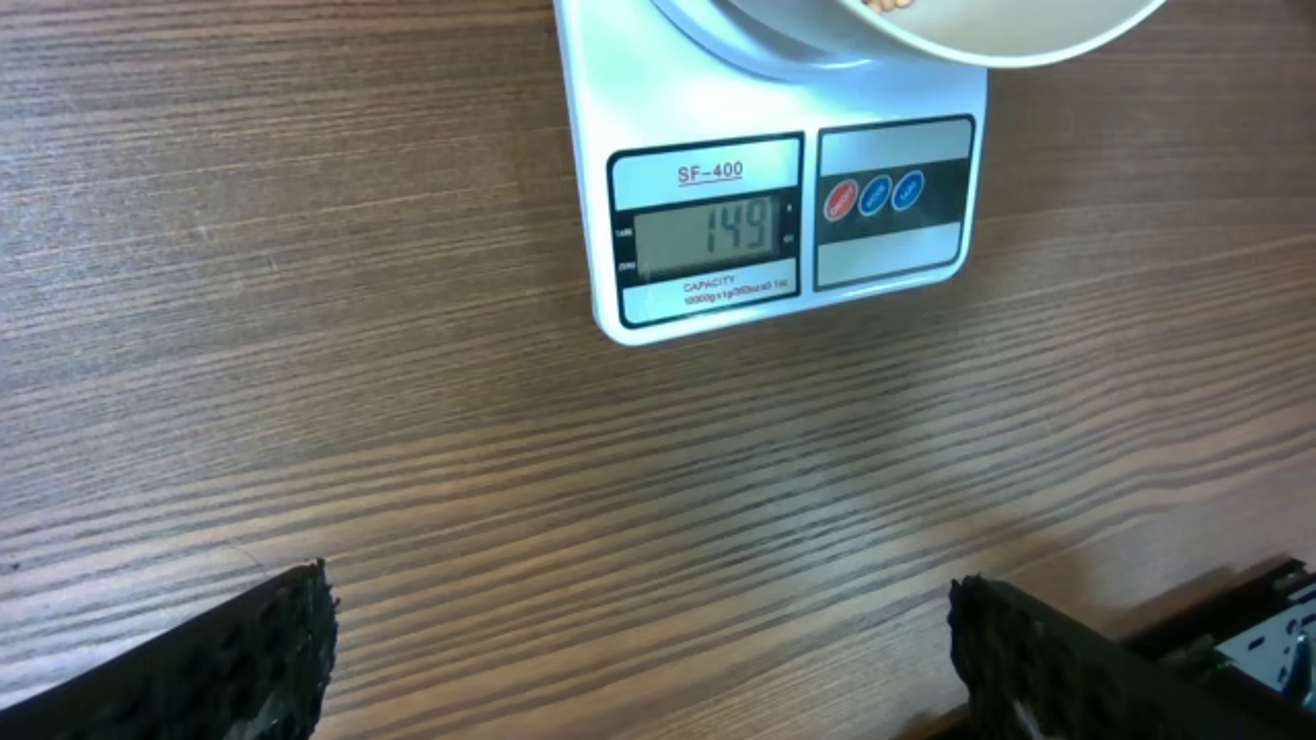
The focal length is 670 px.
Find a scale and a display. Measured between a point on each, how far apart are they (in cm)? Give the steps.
Scale: pixel (778, 155), depth: about 21.3 cm
Display: pixel (710, 235), depth: about 21.4 cm
Gap in the image plane: about 3.4 cm
Depth gap = 21.4 - 21.3 = 0.1 cm
Distance = sqrt(gap in the image plane^2 + depth gap^2) = sqrt(3.4^2 + 0.1^2) = 3.4 cm
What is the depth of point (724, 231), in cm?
21.6
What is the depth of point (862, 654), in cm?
31.6
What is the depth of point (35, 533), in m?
0.182
